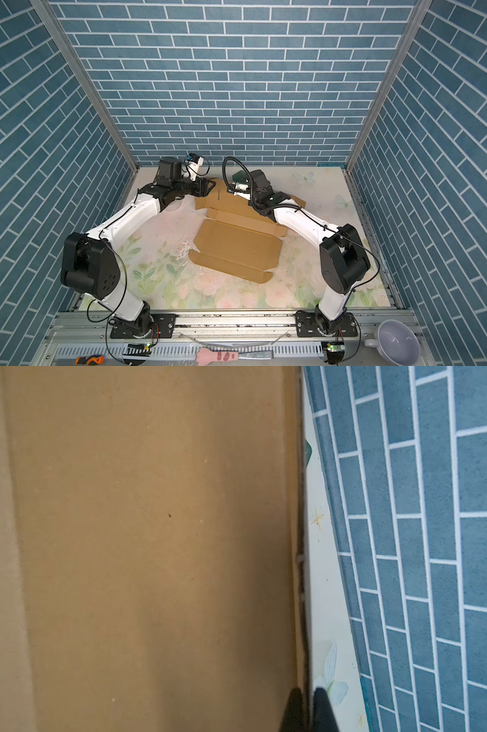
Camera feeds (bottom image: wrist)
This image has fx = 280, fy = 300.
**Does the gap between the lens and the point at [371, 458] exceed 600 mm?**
No.

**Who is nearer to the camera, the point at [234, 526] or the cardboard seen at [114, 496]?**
The point at [234, 526] sits closer.

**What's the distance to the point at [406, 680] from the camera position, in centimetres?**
It's about 46.6 cm away.

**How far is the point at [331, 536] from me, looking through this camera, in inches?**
Roughly 16.7 in.

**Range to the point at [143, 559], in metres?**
The point at [143, 559] sits about 0.148 m away.

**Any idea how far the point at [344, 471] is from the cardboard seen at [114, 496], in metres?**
The distance is about 0.352 m.

